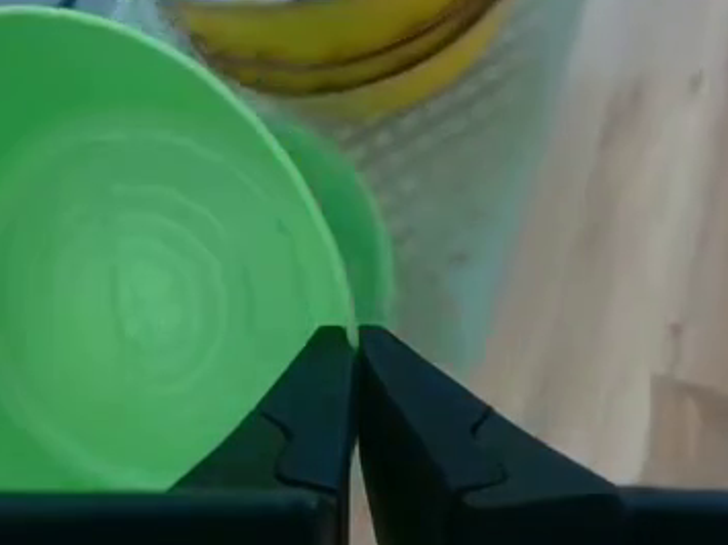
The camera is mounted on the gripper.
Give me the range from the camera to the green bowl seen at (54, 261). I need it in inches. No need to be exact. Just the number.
6
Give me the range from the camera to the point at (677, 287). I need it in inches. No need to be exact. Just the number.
13
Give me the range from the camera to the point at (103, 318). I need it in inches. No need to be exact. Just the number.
6
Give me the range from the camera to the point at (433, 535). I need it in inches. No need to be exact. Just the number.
3
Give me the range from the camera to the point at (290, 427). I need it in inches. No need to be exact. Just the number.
3
